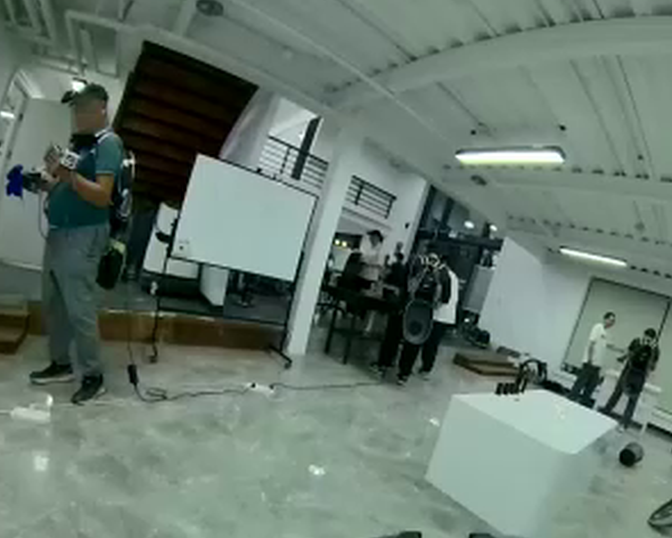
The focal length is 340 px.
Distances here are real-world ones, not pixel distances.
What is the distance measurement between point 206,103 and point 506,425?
4.320 meters

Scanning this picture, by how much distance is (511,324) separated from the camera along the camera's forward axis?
19.674ft

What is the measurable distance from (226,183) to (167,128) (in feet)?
5.860

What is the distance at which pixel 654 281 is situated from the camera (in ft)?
14.395

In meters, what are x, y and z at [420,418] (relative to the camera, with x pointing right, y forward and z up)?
(0.684, 2.692, -1.267)

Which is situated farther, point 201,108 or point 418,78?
point 201,108

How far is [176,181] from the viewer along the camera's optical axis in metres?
4.858

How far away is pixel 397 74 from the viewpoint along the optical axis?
2.909 m

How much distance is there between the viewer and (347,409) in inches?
102.33

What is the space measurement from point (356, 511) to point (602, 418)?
194.0cm

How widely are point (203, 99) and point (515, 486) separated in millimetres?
4598

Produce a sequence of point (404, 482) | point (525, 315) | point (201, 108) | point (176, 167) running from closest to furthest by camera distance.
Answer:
point (404, 482) < point (201, 108) < point (176, 167) < point (525, 315)

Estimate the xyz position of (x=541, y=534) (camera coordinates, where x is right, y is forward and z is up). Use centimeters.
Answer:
(96.9, 115.1, -130.7)

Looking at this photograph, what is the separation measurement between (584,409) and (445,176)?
3665 millimetres

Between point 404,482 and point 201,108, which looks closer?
point 404,482

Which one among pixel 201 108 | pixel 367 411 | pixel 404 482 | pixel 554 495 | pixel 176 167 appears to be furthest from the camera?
pixel 176 167

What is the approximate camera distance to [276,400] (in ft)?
8.199

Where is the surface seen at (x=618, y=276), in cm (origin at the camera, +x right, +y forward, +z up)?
(499.2, 493.3, 15.5)

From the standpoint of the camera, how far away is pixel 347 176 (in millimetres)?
3975

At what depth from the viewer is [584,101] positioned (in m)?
2.169

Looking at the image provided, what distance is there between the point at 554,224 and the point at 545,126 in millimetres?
2953

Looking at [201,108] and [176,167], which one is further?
[176,167]

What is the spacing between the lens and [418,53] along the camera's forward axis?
8.687 feet
